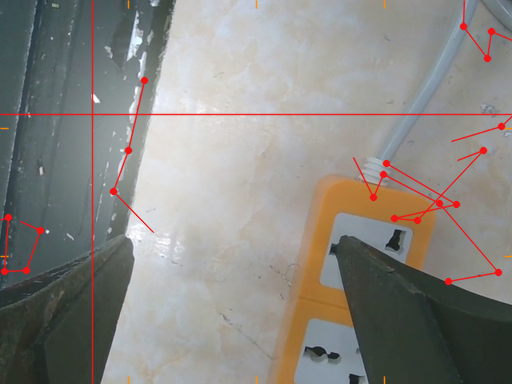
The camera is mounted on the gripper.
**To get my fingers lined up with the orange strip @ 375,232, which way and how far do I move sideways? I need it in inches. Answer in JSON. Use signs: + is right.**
{"right_in": 2.3}

